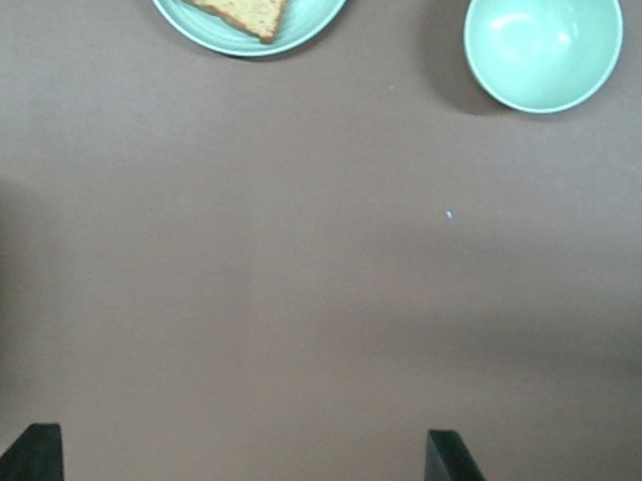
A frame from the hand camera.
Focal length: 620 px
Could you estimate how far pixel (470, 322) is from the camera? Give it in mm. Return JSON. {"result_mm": 621}
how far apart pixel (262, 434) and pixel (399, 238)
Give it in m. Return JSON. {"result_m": 0.241}
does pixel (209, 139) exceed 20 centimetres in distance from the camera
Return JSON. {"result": true}
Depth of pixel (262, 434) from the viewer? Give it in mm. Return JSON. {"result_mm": 626}
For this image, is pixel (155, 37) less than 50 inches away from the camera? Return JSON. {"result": true}
